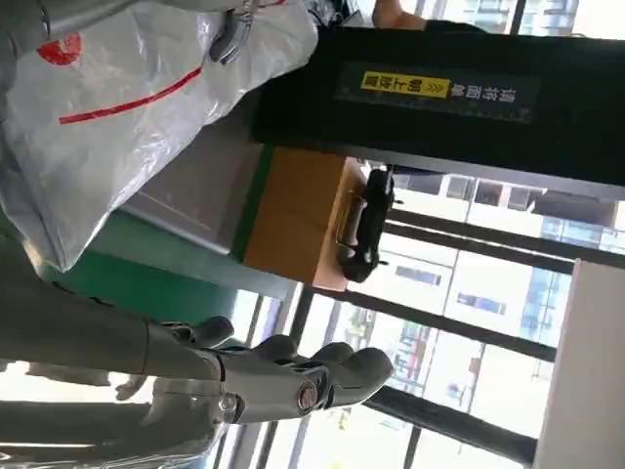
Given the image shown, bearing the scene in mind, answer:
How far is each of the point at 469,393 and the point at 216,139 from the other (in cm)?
287.8

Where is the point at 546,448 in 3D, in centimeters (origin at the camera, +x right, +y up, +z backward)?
(102.0, -94.0, -190.5)

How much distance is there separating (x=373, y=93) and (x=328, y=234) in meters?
0.232

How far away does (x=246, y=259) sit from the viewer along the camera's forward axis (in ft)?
2.208

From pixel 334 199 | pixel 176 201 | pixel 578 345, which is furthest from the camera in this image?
pixel 578 345

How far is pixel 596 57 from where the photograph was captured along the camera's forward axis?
426mm

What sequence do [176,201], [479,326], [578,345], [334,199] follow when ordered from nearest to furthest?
[176,201] → [334,199] → [578,345] → [479,326]

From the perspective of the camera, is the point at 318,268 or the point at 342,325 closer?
the point at 318,268

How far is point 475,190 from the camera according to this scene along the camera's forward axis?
3.419m

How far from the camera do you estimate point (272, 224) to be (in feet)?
2.182

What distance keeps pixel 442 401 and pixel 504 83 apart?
9.246 feet

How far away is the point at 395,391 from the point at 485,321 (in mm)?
786

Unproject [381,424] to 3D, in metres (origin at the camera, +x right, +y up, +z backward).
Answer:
(0.464, -1.295, -2.899)

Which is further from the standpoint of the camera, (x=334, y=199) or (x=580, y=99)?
(x=334, y=199)

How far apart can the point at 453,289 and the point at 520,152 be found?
2841 millimetres

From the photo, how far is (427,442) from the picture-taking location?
2776 mm

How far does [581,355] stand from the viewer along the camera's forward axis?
6.543 feet

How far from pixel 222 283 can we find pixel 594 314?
204.6 cm

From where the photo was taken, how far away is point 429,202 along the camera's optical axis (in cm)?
347.9

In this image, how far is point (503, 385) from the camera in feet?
9.188

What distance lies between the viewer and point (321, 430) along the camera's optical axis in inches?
118.46

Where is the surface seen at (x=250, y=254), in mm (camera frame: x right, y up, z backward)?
(-100, -32, -672)

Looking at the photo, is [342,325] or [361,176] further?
[342,325]
